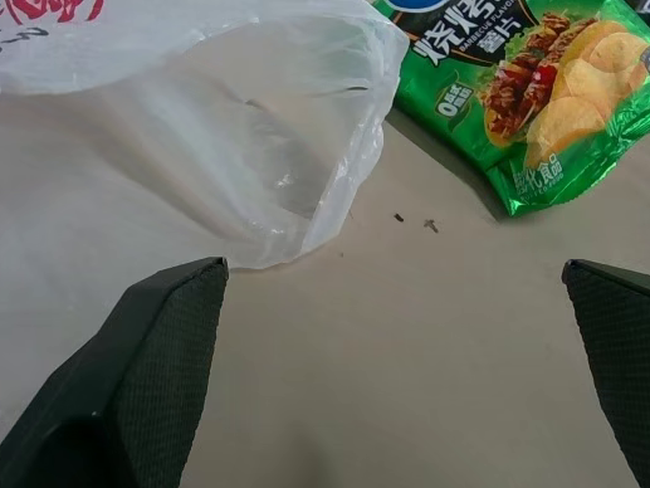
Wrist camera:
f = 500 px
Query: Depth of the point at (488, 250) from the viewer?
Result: 20.1 cm.
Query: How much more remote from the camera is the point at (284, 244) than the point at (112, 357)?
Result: 10.6 cm.
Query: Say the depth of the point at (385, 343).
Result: 15.4 cm.
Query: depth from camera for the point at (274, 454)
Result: 11.7 cm.
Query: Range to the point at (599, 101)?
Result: 22.5 cm.
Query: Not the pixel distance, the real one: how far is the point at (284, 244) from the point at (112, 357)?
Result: 10.8 cm.
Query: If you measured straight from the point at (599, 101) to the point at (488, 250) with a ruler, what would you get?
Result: 9.6 cm.
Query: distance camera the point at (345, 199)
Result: 18.7 cm.
